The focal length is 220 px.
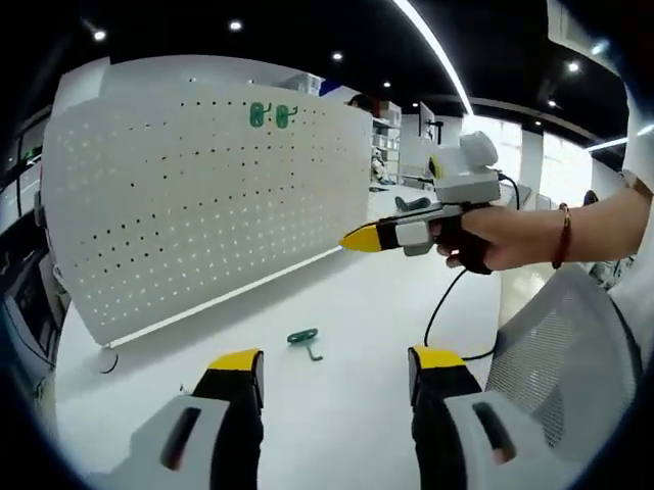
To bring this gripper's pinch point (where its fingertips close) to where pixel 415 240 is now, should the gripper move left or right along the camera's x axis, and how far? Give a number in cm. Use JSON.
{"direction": "right", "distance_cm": 8.1}

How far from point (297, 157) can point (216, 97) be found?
0.643ft

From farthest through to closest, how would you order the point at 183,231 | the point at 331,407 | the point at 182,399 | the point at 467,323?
the point at 467,323 > the point at 183,231 > the point at 331,407 > the point at 182,399

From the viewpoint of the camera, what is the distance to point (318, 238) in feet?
1.64

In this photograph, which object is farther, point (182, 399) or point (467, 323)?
point (467, 323)

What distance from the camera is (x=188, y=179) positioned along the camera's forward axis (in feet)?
0.81

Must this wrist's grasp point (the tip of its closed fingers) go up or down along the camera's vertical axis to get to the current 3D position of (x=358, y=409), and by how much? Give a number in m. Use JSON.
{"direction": "down", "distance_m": 0.123}

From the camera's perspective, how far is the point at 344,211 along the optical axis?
541 mm

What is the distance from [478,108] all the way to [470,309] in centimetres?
564.3

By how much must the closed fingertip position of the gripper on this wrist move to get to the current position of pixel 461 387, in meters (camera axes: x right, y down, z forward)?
(0.053, 0.003, -0.064)

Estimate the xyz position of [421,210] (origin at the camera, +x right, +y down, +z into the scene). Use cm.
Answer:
(10.0, -4.4, 22.5)

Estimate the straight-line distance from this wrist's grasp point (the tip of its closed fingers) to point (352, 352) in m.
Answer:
0.17

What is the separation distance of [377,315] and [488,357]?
0.20m

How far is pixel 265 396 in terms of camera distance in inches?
7.70

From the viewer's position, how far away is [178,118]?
20.0cm

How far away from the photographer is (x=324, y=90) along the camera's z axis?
10.185 feet

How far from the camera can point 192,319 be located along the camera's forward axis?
295 millimetres

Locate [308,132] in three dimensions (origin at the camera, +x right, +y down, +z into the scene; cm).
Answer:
(-4.8, -23.2, 37.8)

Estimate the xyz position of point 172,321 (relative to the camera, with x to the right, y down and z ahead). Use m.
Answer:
(-0.272, 0.120, 0.278)

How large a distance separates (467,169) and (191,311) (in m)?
0.44

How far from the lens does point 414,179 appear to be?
199.2cm

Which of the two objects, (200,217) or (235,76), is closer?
(200,217)

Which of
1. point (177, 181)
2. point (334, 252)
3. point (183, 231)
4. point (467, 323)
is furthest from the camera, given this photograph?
point (334, 252)

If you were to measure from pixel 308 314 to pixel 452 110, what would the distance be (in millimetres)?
5848

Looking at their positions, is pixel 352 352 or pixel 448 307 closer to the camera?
pixel 352 352

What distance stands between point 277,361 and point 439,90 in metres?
5.31

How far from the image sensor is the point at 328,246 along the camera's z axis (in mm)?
536
